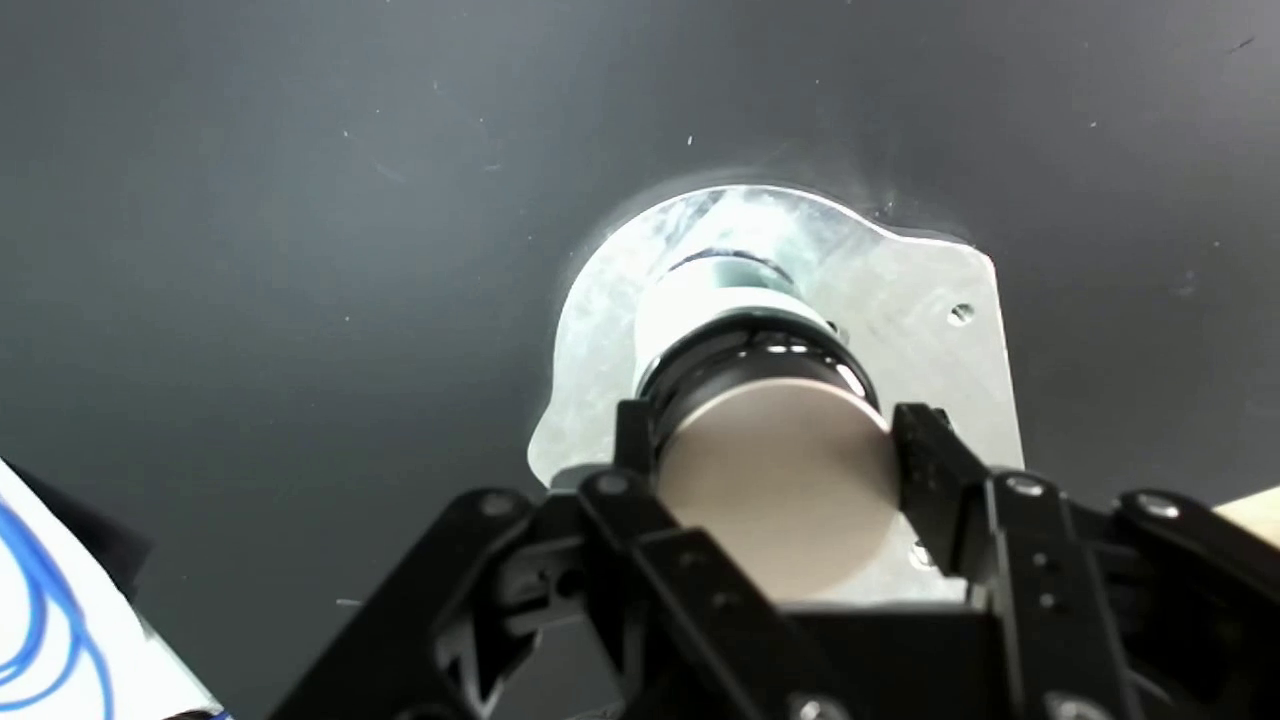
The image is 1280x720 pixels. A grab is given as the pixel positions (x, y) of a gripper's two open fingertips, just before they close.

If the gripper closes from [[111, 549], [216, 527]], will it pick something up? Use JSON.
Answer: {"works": false, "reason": "finger_hits_object"}

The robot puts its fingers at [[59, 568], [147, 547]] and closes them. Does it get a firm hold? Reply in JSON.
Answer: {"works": true}

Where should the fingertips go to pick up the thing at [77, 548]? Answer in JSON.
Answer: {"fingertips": [[72, 562], [130, 548]]}

